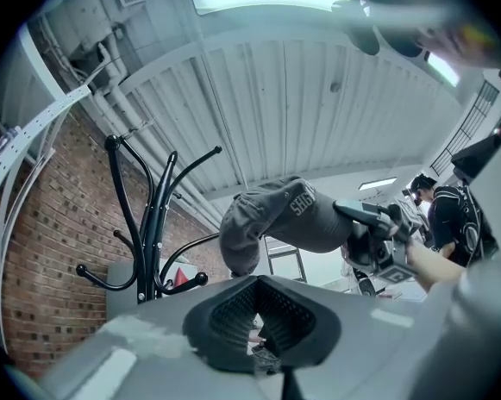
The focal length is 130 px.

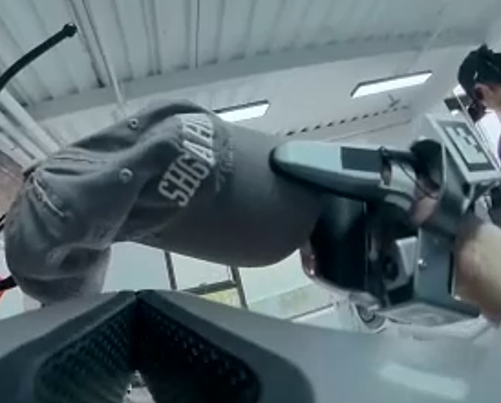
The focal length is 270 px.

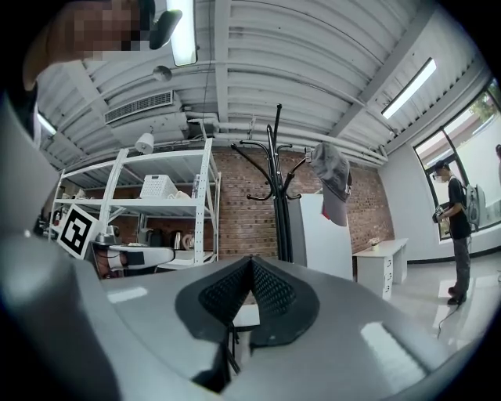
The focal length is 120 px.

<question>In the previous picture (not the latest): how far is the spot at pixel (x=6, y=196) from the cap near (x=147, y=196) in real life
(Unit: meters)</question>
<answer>From the cap near (x=147, y=196) to the spot at pixel (x=6, y=196) it is 2.25 metres.</answer>
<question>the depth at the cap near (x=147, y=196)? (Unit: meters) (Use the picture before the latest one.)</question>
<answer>The cap near (x=147, y=196) lies at roughly 0.17 metres from the camera.</answer>
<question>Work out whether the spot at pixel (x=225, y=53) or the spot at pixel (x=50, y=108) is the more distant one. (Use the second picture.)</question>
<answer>Depth comparison of the spot at pixel (x=225, y=53) and the spot at pixel (x=50, y=108): the farther is the spot at pixel (x=225, y=53).</answer>
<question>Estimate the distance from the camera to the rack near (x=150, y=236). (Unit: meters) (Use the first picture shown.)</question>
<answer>The z-distance from the camera to the rack near (x=150, y=236) is 0.22 metres.</answer>
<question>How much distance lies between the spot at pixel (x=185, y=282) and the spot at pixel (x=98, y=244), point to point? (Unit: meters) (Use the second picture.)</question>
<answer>The distance from the spot at pixel (x=185, y=282) to the spot at pixel (x=98, y=244) is 3.90 metres.</answer>
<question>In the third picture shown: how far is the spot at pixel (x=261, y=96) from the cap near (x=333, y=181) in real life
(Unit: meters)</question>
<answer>The real-world distance between the cap near (x=333, y=181) and the spot at pixel (x=261, y=96) is approximately 1.63 metres.</answer>
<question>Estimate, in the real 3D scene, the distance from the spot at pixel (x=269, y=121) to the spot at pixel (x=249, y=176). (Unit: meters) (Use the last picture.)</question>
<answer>The real-world distance between the spot at pixel (x=269, y=121) and the spot at pixel (x=249, y=176) is approximately 0.99 metres.</answer>
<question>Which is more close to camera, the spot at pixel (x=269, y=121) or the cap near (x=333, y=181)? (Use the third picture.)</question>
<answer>When the spot at pixel (x=269, y=121) and the cap near (x=333, y=181) are compared by distance to the camera, the closer is the cap near (x=333, y=181).</answer>
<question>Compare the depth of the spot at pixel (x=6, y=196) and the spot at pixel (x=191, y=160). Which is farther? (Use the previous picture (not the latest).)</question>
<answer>Out of the spot at pixel (x=6, y=196) and the spot at pixel (x=191, y=160), the one further from the camera is the spot at pixel (x=6, y=196).</answer>
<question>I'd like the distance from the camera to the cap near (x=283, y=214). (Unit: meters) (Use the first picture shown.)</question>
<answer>The cap near (x=283, y=214) sits 0.19 metres from the camera.</answer>
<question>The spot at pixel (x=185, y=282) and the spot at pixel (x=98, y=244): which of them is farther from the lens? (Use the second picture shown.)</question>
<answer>Checking the spot at pixel (x=185, y=282) against the spot at pixel (x=98, y=244), the farther from the camera turns out to be the spot at pixel (x=185, y=282).</answer>
